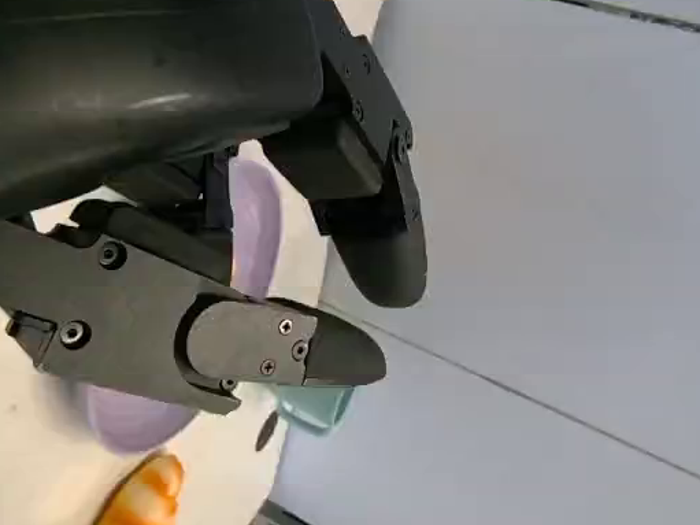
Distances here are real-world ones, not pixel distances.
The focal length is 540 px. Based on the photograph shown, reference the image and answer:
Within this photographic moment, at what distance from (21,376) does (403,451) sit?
52.7cm

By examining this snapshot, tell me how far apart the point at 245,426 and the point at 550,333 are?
340mm

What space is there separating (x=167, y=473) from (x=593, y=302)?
414 millimetres

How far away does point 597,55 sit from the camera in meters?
0.47

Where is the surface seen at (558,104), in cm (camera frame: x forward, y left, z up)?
(49.6, -19.1, 14.5)

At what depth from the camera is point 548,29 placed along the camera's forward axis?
1.577ft

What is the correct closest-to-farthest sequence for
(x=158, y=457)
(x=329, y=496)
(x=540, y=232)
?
(x=158, y=457) → (x=540, y=232) → (x=329, y=496)

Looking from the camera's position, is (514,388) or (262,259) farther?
(514,388)

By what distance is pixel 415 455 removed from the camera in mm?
686

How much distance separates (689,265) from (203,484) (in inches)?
19.81

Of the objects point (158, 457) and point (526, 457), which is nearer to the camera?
point (158, 457)

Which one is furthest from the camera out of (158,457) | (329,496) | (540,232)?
(329,496)

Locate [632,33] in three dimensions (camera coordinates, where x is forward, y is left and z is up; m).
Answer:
(0.455, -0.239, 0.195)

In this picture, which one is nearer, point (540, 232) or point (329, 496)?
point (540, 232)

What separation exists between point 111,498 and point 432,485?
0.43 m

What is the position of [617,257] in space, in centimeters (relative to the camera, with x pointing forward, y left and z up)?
(51.4, -25.0, 0.5)

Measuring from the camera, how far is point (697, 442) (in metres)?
0.53

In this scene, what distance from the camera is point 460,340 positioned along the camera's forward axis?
0.61 meters

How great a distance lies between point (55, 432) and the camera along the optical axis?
0.962 feet

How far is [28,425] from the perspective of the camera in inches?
10.61

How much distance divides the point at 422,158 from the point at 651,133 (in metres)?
0.21

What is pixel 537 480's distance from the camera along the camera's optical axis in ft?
2.04

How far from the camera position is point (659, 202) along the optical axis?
0.48 metres
